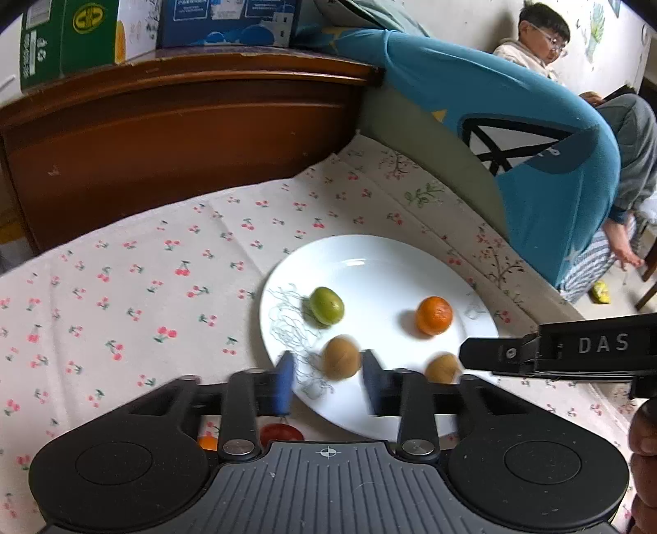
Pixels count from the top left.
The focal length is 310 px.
Which object, the white plate seen at x=369, y=255 or point x=334, y=363, has more distance to the camera?
The white plate seen at x=369, y=255.
What's the depth to point x=473, y=270 in centimetres?
Close to 28.3 cm.
For point x=86, y=136 and point x=408, y=409, whose distance to the camera is larger?
The more distant is point x=86, y=136.
Am I right that point x=547, y=316 is closer to the camera than point x=171, y=226, or not? (Y/N)
Y
I want to know how far point x=465, y=57 is from the camera. (Unit: centimetres)
Approximately 22.1 cm.
